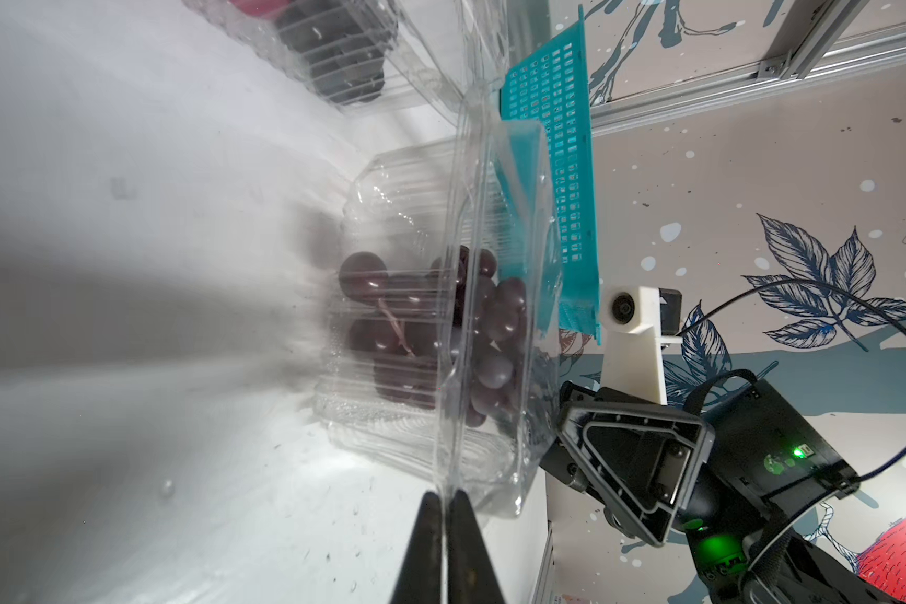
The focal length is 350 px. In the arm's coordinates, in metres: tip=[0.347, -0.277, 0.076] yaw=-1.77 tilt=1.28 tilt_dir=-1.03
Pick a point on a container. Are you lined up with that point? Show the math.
Container: pixel (355, 50)
Going straight down, the gripper lands at: (276, 484)
Error right in the picture ≈ -0.011 m, ignoring height (the point only appears right of the landing spot because of the viewpoint)
Error up in the picture ≈ 0.141 m
Picture right, in the arm's axes = (cos(yaw), sin(yaw)) = (cos(-1.77), sin(-1.77)) = (-0.198, -0.980)
Picture up, in the arm's axes = (-sin(yaw), cos(yaw)) = (0.980, -0.198)
Move = error right * picture right + error up * picture up = -0.011 * (-0.198, -0.980) + 0.141 * (0.980, -0.198) = (0.140, -0.017) m
Goal = tip + move = (0.347, -0.277) + (0.140, -0.017) = (0.487, -0.294) m
Length of the move = sqrt(0.140^2 + (-0.017)^2) = 0.141 m
Lined up (within 0.02 m)? 0.141 >= 0.02, so no
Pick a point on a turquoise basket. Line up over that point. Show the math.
Turquoise basket: pixel (543, 92)
Going straight down, the gripper lands at: (276, 484)
Error right in the picture ≈ 0.275 m
Error up in the picture ≈ 0.351 m
Picture right, in the arm's axes = (cos(yaw), sin(yaw)) = (cos(-1.77), sin(-1.77)) = (-0.198, -0.980)
Picture up, in the arm's axes = (-sin(yaw), cos(yaw)) = (0.980, -0.198)
Move = error right * picture right + error up * picture up = 0.275 * (-0.198, -0.980) + 0.351 * (0.980, -0.198) = (0.290, -0.339) m
Goal = tip + move = (0.347, -0.277) + (0.290, -0.339) = (0.637, -0.616) m
Length of the move = sqrt(0.290^2 + (-0.339)^2) = 0.446 m
Lined up before moving (within 0.02 m)? 0.446 >= 0.02, so no
